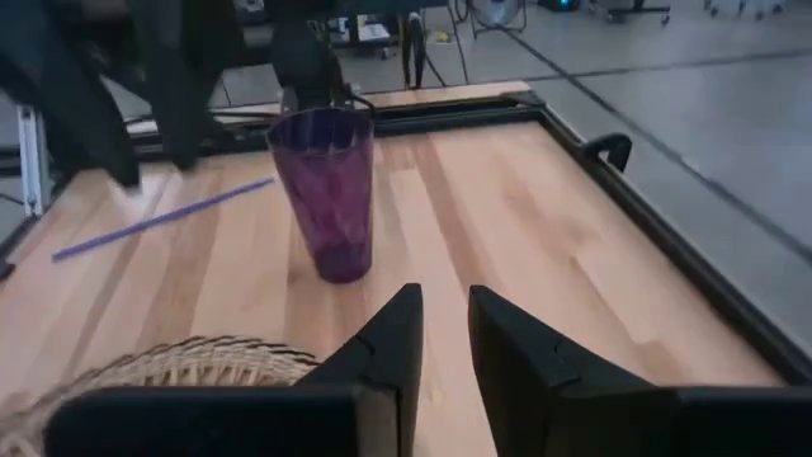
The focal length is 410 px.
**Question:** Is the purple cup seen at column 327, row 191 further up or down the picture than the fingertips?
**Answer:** Up.

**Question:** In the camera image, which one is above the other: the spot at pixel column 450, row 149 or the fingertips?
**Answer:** The spot at pixel column 450, row 149.

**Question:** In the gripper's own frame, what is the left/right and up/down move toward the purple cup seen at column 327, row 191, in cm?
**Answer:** Left 7.7 cm; down 3.4 cm.

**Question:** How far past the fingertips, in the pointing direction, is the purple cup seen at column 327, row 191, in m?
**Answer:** 0.237 m.

